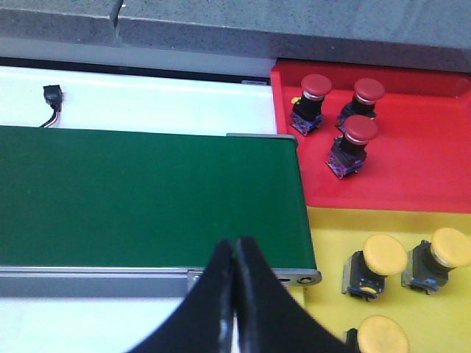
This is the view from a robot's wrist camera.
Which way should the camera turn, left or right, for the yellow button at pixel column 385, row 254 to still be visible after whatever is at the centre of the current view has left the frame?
right
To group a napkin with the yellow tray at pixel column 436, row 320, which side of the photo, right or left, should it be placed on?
right
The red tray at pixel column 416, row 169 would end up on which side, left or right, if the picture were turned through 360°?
right
